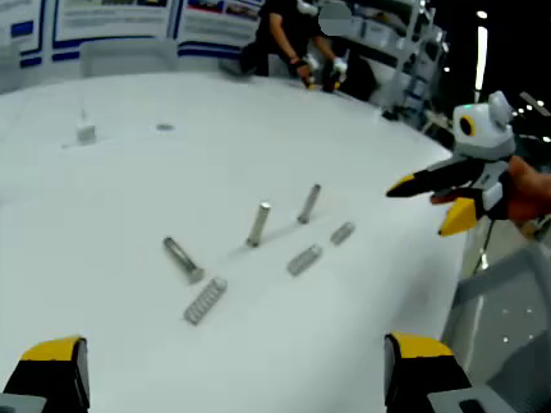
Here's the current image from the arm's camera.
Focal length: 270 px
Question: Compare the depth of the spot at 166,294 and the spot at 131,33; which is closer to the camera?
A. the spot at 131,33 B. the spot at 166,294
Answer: B.

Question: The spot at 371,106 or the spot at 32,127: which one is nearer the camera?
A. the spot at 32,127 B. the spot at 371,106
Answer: A.

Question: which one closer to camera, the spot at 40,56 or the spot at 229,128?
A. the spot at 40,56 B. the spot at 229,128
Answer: B.

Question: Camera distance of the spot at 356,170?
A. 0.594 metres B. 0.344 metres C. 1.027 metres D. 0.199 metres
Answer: A.

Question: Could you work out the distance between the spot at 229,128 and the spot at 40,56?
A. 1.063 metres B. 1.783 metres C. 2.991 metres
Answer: B.

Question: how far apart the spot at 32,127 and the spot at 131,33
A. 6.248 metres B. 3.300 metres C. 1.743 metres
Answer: C.

